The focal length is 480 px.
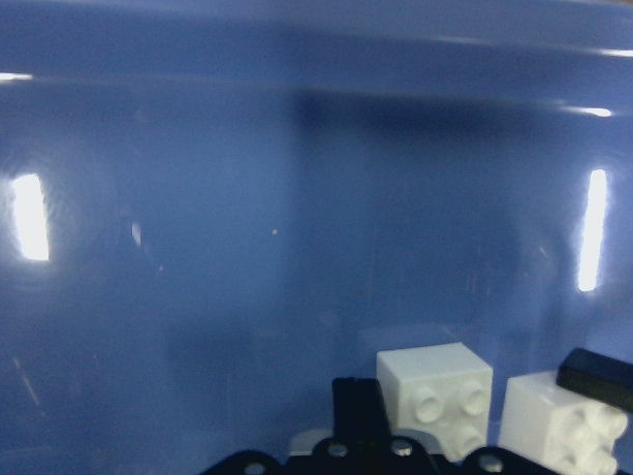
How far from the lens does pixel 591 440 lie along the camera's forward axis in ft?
0.496

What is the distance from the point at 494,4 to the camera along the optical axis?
11.5 centimetres

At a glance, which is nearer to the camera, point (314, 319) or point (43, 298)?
point (43, 298)

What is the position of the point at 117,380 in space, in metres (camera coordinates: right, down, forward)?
(-0.058, 0.042, 0.141)

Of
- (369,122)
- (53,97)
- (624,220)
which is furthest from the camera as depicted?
(624,220)

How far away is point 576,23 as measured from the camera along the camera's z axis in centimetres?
12.1

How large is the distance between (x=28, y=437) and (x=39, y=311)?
0.039m

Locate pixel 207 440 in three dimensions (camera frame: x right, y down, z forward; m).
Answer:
(-0.035, 0.064, 0.152)

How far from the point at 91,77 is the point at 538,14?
113mm

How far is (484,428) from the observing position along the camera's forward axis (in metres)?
0.152

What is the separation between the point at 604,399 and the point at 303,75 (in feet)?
0.440

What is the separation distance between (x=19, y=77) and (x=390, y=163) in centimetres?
10.2

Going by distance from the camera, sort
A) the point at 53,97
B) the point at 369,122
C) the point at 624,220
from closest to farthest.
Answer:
the point at 53,97 < the point at 369,122 < the point at 624,220

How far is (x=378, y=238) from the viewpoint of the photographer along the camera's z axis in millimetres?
152

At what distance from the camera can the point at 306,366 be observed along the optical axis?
0.509ft

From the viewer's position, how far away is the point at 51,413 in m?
0.138

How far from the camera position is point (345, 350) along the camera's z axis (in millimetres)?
158

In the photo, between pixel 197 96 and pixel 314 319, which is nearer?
pixel 197 96

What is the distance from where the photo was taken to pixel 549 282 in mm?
173

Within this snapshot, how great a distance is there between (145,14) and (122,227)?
5.7cm

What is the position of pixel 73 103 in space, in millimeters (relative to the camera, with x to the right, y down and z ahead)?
(-62, -34, 123)

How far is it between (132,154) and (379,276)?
0.082 meters

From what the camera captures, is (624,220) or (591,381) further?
(624,220)
